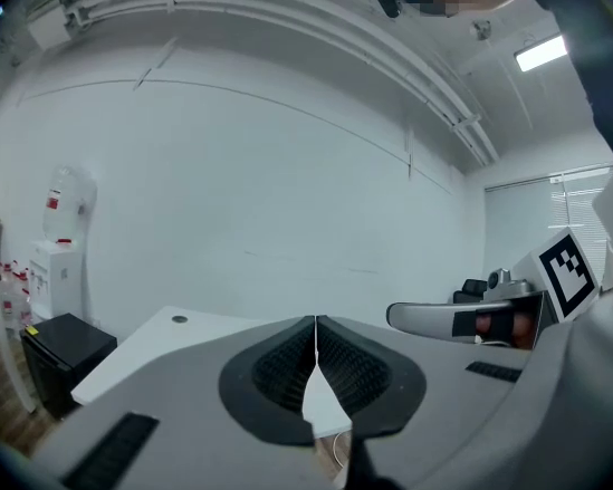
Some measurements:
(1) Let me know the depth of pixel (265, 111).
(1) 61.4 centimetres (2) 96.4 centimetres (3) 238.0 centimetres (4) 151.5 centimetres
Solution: 2
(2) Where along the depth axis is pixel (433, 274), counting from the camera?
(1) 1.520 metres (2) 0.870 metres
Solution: 1
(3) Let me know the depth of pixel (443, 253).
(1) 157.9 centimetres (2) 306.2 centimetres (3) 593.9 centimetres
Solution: 1
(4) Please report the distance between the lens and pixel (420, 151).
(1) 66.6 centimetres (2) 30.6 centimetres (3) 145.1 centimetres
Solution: 3
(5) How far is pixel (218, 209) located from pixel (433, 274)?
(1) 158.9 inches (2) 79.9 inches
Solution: 2
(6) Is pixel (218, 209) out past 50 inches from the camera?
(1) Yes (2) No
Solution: 2
